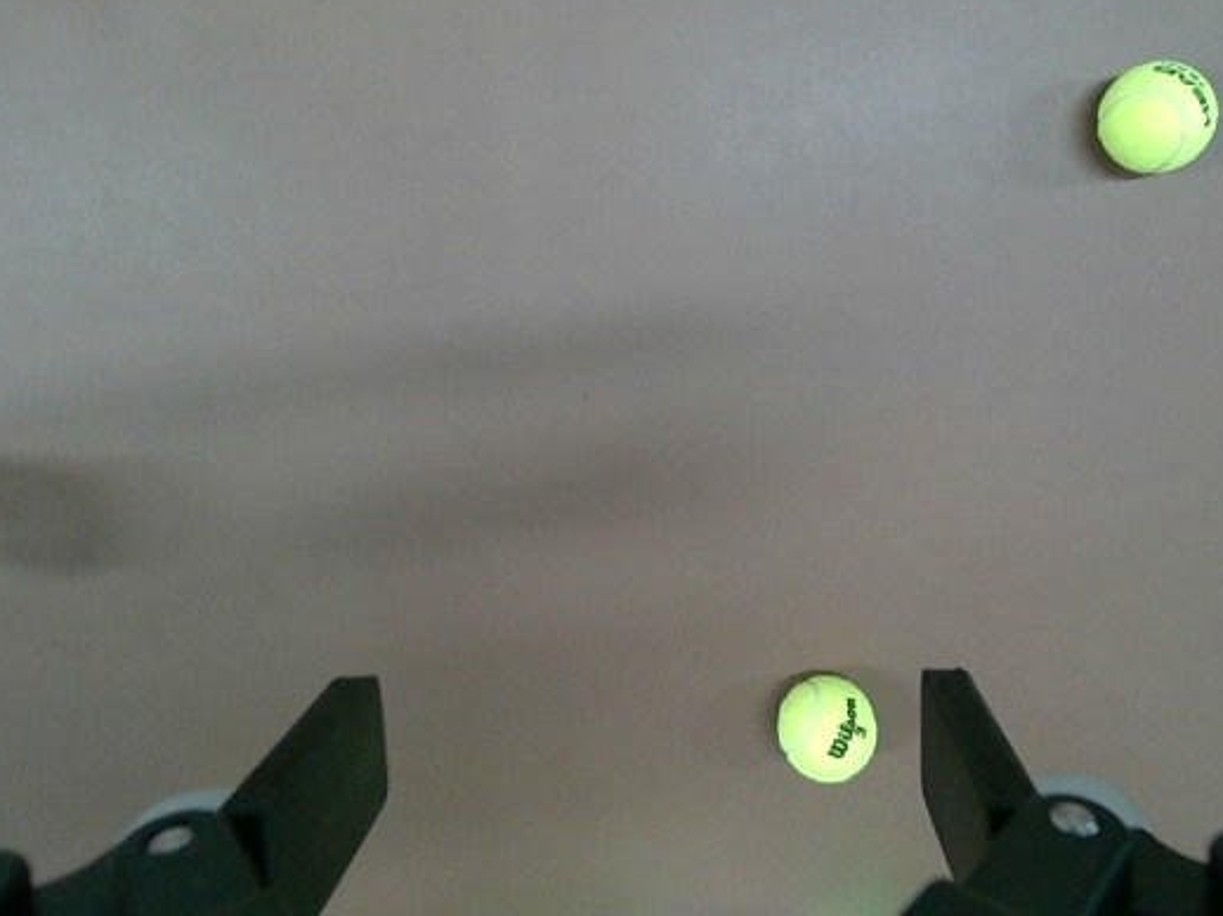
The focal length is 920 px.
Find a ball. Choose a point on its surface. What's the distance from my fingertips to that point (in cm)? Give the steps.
Where the fingertips would meet: at (653, 685), depth ≈ 16.4 cm
Ball: at (1158, 114), depth ≈ 53.5 cm
Forward = object depth - fingertip depth = 53.5 - 16.4 = 37.1 cm
Right of the fingertips ≈ 27.3 cm
Down from the fingertips ≈ -20.1 cm
Total distance = sqrt(forward^2 + right^2 + down^2) = sqrt(37.1^2 + 27.3^2 + (-20.1)^2) = 50.3 cm
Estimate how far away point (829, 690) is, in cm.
62.5
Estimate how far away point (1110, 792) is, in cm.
67.0
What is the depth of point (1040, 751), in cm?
66.8
